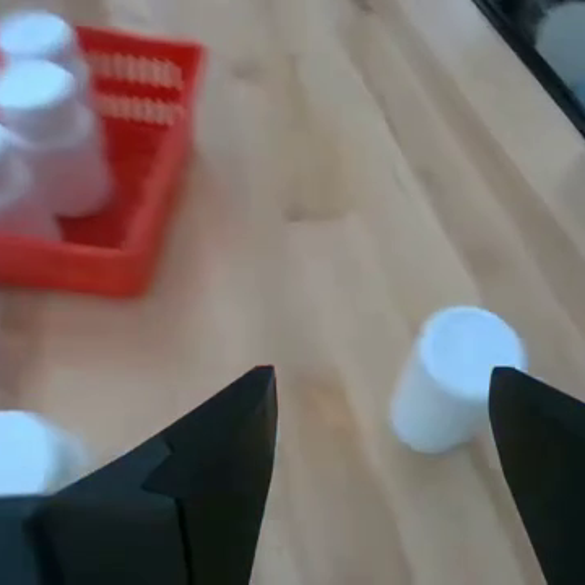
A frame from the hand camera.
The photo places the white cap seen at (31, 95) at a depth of 23.1 cm.
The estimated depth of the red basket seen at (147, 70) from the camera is 30.2 cm.
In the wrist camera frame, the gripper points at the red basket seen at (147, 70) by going up.
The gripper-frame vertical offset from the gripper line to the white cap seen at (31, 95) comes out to 6.1 cm up.
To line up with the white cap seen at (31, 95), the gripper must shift left.
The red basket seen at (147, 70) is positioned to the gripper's left.
